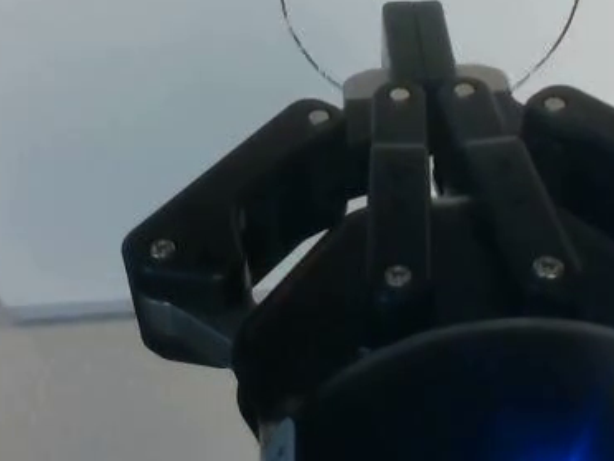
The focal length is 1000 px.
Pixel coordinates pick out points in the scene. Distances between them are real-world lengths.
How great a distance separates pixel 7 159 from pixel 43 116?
0.039 meters

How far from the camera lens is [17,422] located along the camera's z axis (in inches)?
27.61

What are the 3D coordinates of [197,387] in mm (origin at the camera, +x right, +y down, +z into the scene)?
(-72, 102, 659)

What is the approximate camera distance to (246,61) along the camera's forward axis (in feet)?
1.592

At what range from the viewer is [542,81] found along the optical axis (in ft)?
1.577

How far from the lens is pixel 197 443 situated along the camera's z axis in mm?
701

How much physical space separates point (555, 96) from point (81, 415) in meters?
0.559

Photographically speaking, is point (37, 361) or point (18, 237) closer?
point (18, 237)

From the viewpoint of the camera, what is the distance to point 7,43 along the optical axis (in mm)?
489

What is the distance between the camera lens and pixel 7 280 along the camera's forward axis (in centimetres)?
60.4

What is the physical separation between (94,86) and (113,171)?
5.5 centimetres

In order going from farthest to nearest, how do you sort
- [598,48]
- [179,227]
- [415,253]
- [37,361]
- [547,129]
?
1. [37,361]
2. [598,48]
3. [547,129]
4. [179,227]
5. [415,253]

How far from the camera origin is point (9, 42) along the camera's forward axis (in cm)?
48.8

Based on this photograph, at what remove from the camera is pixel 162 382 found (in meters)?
0.658

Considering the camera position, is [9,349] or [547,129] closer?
[547,129]

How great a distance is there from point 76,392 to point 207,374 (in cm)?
9.3

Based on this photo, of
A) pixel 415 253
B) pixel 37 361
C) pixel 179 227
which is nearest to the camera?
pixel 415 253

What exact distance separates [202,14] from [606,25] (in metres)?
0.187

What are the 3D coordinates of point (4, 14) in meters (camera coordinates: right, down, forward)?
(-0.145, -0.104, 0.478)

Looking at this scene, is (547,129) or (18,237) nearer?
(547,129)

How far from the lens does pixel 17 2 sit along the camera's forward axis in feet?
1.551

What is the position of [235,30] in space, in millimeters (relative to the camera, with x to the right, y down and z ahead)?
(-34, -95, 474)

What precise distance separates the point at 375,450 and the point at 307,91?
0.392m
